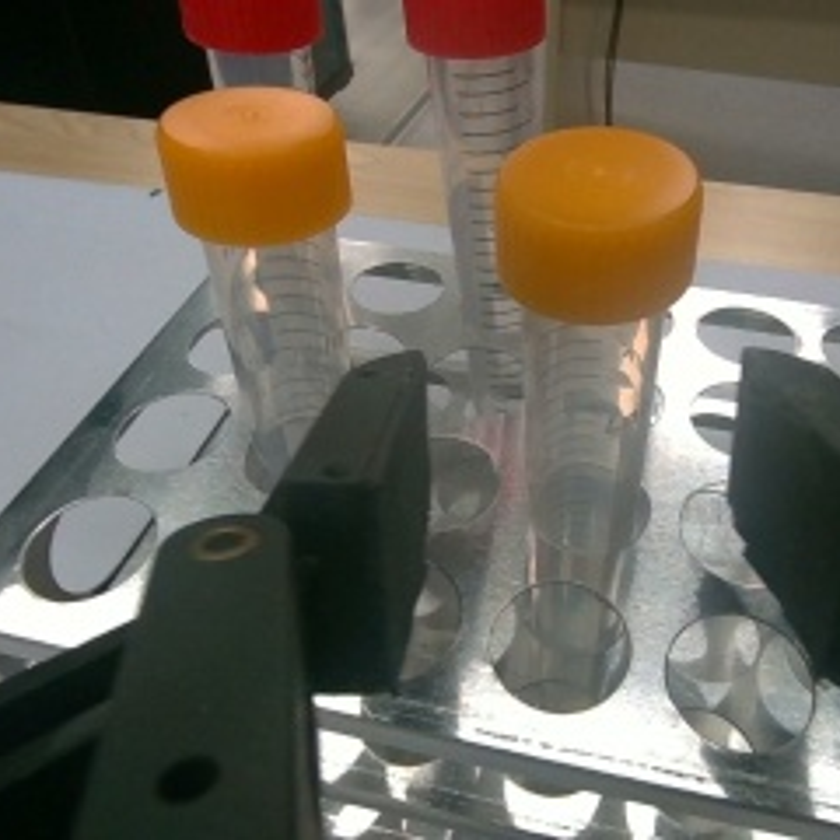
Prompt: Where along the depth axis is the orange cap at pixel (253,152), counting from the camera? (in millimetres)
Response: 82 mm

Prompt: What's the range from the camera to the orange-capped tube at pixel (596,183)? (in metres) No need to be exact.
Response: 0.08 m

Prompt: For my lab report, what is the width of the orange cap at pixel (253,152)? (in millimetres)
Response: 20 mm

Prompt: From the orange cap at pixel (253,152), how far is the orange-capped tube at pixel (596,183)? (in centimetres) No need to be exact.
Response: 4 cm

